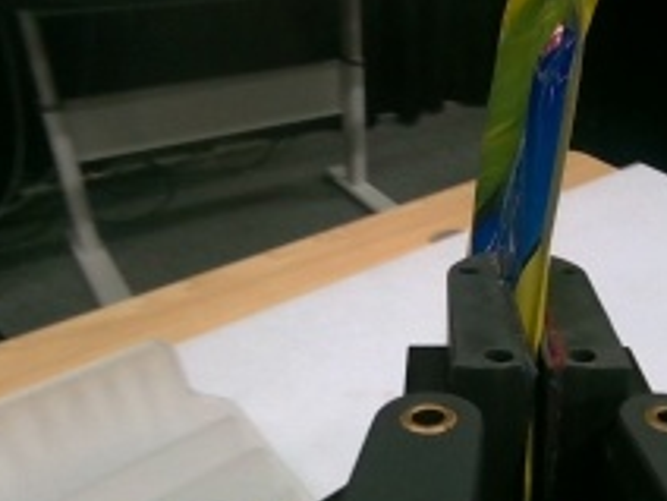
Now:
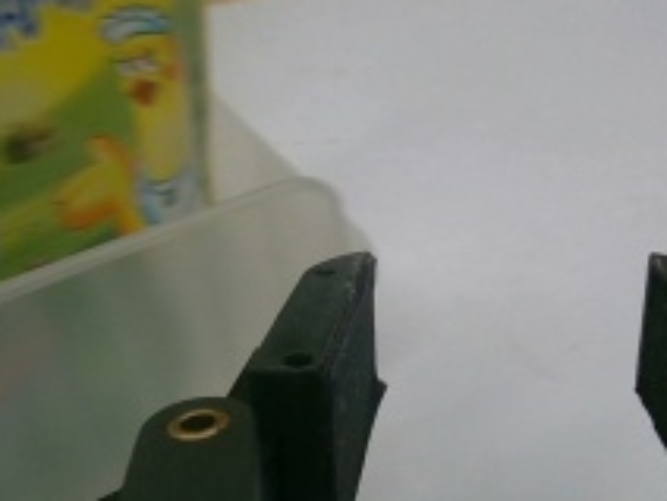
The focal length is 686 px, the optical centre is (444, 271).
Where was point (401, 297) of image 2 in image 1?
out of view
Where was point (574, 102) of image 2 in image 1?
hidden
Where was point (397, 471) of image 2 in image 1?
out of view
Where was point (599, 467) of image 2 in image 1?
out of view
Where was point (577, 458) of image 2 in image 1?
out of view
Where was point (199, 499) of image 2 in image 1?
on the gripper
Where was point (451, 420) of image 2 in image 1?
out of view
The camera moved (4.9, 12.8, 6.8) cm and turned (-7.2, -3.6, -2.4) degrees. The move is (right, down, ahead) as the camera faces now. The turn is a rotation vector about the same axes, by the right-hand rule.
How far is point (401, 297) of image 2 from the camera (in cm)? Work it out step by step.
In image 1: out of view, so can't triangulate
Depth by eye ≈ 24.0 cm
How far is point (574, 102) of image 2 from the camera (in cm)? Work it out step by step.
In image 1: hidden, so can't triangulate
Depth by eye ≈ 35.0 cm
